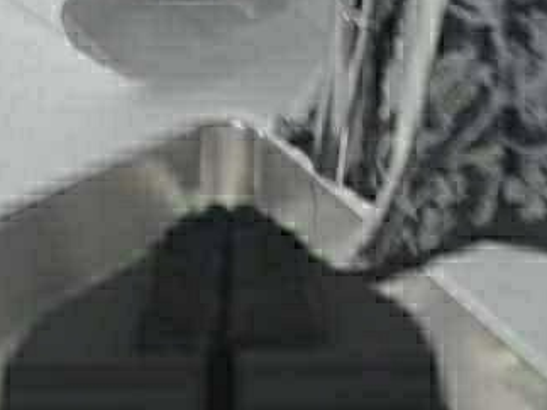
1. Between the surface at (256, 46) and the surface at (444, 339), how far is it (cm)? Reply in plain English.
Best guess: 27.1 cm.
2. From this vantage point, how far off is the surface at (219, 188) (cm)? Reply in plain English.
78.3 cm or so.
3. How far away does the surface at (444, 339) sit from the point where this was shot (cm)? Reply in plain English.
66.9 cm from the camera.
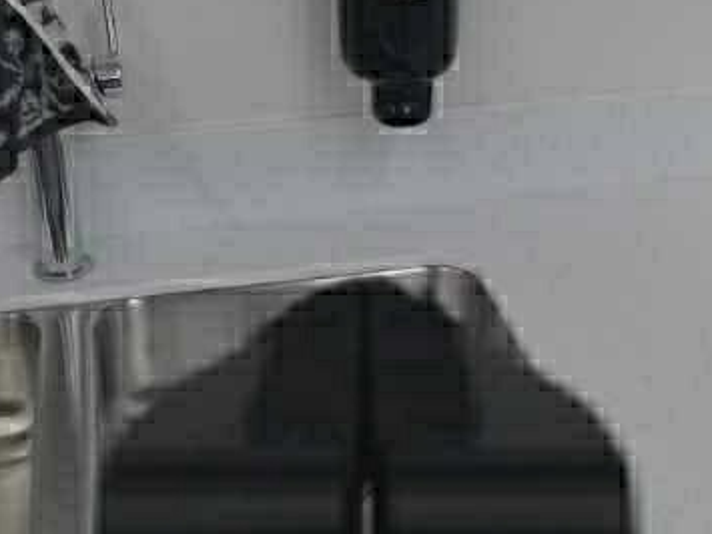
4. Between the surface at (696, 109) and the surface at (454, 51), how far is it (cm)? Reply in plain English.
Best guess: 28.5 cm.
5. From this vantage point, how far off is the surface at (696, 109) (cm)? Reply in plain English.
128.0 cm or so.
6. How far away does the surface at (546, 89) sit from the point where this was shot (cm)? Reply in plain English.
124.8 cm from the camera.
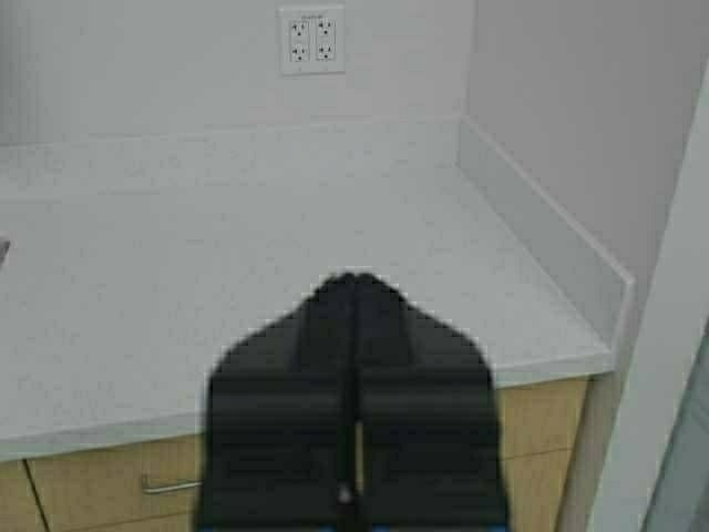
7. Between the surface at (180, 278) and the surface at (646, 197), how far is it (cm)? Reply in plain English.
Best guess: 59.9 cm.
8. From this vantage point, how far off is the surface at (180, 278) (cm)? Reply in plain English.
96.6 cm or so.
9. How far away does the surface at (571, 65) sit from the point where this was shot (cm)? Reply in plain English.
88.5 cm from the camera.
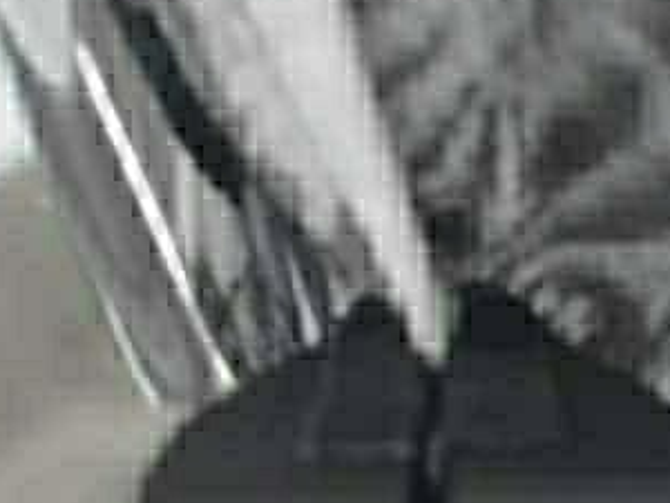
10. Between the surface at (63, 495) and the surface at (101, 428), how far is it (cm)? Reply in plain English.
Best guess: 2.7 cm.
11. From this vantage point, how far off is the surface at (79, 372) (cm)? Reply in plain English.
51.6 cm or so.
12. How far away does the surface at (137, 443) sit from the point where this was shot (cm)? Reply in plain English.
53.5 cm from the camera.
